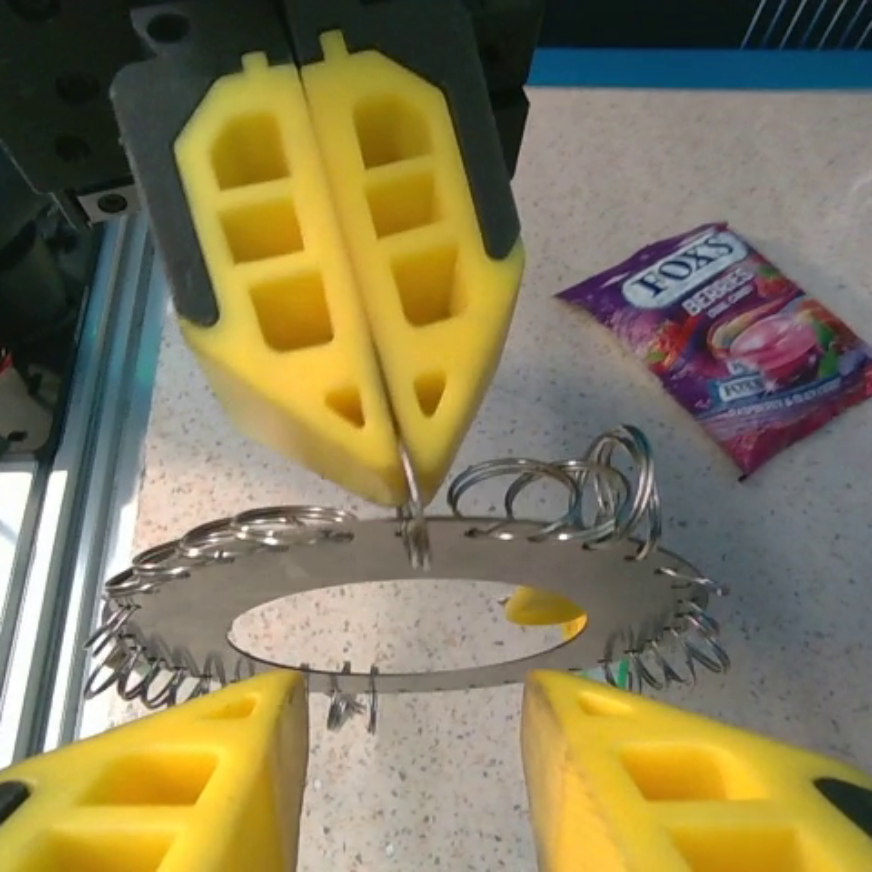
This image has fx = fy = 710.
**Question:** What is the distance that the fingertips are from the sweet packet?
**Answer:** approximately 38.9 cm

